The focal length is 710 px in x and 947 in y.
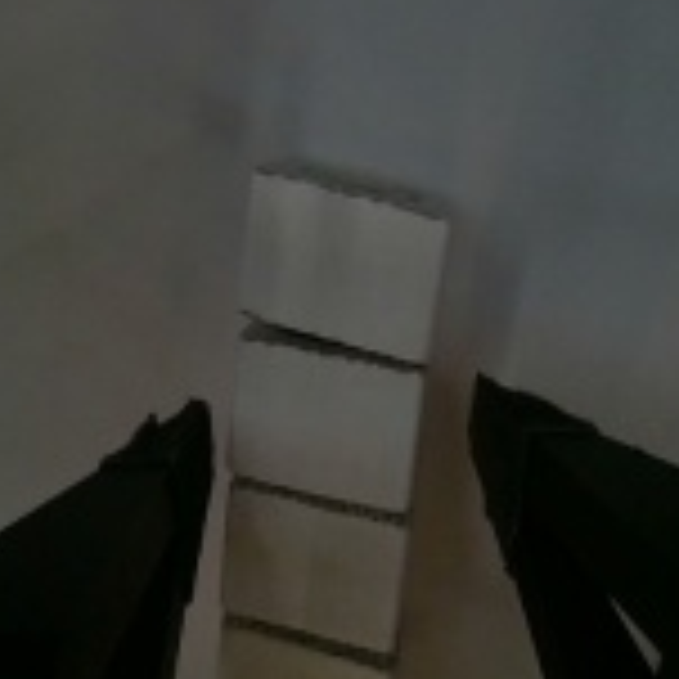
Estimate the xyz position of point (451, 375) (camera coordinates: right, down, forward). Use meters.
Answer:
(0.025, 0.006, 0.161)

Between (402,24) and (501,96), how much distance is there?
0.94 inches

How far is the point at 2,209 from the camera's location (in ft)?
0.567

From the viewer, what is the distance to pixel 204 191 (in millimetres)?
164

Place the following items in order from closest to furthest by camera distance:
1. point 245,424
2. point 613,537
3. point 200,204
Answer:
1. point 613,537
2. point 245,424
3. point 200,204

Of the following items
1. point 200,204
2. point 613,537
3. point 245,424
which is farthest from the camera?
point 200,204

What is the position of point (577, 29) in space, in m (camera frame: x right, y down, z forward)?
(0.049, -0.048, 0.146)

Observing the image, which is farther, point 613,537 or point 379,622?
point 379,622

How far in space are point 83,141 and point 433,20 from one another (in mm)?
84

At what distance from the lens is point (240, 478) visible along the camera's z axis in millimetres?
140

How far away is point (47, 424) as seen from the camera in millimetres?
180

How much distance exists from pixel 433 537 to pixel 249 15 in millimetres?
99

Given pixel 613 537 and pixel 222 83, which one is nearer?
pixel 613 537

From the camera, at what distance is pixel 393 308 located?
0.134 meters

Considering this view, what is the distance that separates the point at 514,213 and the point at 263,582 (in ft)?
0.258

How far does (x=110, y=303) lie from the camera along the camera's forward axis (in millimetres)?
172

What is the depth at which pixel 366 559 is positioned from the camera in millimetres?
137

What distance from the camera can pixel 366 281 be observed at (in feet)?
0.439

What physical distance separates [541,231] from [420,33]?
4.1cm

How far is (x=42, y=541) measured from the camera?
0.294 feet

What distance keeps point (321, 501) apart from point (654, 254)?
80mm

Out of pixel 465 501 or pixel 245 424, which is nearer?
pixel 245 424

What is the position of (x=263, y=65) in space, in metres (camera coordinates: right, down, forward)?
(-0.017, -0.046, 0.157)
